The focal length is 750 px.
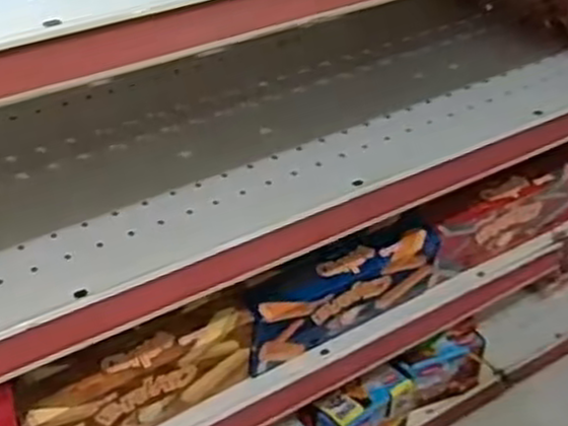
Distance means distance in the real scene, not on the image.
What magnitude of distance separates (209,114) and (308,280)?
0.17 meters

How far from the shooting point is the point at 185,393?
655 mm

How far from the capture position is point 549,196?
0.84 m

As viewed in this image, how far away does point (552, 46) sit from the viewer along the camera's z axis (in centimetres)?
84.4

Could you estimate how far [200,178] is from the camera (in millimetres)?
596

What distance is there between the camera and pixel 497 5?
2.850ft

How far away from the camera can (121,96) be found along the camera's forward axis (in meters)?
0.68

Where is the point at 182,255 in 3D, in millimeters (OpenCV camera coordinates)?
(-73, 29, 528)

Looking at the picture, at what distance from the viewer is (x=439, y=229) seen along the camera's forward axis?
0.76 m

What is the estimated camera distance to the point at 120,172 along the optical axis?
0.59 metres

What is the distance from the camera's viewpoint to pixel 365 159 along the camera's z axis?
25.08 inches

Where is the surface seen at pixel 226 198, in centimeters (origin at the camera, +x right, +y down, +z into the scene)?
(-4.6, -1.2, 57.9)

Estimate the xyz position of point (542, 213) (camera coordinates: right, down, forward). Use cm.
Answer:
(25.8, -0.5, 84.6)
